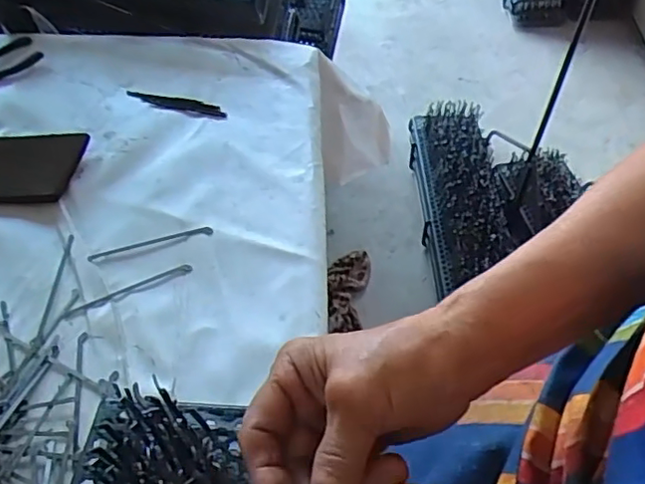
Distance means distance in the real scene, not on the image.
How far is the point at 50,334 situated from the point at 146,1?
434 millimetres

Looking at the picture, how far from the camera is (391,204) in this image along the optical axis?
1.30 m

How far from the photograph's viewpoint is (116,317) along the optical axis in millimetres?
499

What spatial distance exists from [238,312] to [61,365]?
0.14 m

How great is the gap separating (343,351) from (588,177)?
132.2cm

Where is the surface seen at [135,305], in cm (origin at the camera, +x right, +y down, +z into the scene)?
(-15.7, 5.3, 50.5)

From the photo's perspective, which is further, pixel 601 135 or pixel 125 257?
pixel 601 135

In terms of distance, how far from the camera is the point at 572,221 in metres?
0.31

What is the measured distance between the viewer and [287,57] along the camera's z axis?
28.27 inches

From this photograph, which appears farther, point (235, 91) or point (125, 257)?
point (235, 91)

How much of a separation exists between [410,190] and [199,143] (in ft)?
2.48

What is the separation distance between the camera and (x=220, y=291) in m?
0.51

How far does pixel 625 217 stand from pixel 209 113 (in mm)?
467

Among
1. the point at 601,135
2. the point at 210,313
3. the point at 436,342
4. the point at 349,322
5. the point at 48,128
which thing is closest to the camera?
the point at 436,342

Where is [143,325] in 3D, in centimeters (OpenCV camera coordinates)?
(-14.7, 6.8, 49.4)

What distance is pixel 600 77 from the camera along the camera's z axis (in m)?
1.46

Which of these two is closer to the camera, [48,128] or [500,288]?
[500,288]

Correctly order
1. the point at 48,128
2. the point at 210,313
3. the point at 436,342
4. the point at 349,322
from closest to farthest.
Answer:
the point at 436,342, the point at 210,313, the point at 48,128, the point at 349,322

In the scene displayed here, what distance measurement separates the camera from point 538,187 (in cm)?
113.0

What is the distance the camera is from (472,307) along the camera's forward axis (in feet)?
0.96

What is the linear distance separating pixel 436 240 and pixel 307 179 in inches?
23.74

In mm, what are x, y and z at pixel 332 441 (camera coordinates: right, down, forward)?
(5, 90, 269)

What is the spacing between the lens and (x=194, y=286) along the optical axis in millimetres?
516
